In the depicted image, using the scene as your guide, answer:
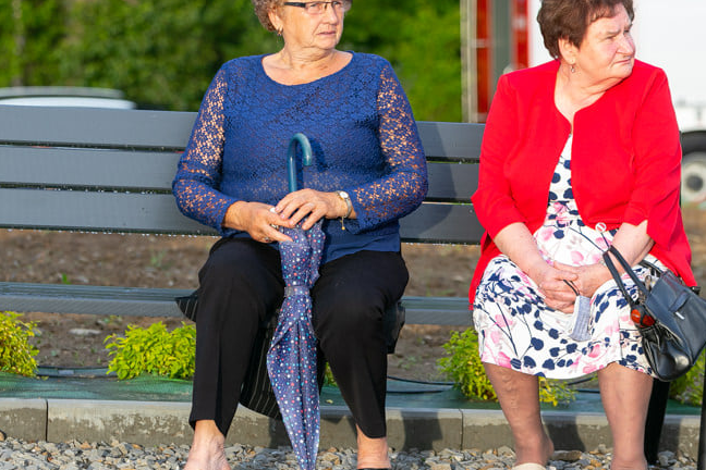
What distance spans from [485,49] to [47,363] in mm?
20079

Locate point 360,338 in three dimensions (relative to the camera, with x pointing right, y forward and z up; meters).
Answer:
(0.02, 6.24, -0.27)

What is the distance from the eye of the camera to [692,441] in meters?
7.42

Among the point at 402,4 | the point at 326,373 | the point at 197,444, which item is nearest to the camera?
the point at 197,444

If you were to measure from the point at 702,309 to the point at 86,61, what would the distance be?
1097 inches

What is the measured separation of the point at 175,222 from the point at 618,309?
1.90 m

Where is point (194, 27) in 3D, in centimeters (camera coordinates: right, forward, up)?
(-229, 3444, 299)

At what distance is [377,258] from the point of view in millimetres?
6730

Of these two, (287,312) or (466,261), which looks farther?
(466,261)

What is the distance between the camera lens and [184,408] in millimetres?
7225

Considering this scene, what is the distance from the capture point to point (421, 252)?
15.1 m

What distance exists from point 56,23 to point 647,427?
29.7m

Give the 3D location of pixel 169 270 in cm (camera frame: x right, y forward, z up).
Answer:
(-99, 1294, -19)

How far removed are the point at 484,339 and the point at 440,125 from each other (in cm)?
140

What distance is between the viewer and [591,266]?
250 inches

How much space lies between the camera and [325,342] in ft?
20.6

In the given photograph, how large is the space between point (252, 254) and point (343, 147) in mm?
550

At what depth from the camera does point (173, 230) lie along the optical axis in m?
7.56

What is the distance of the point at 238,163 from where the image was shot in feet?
23.0

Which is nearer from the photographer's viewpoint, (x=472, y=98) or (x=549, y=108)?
(x=549, y=108)

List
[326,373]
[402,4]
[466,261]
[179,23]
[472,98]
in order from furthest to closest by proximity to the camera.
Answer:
[402,4] → [179,23] → [472,98] → [466,261] → [326,373]

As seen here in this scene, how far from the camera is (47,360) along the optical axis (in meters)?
8.84

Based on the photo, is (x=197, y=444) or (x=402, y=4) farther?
(x=402, y=4)
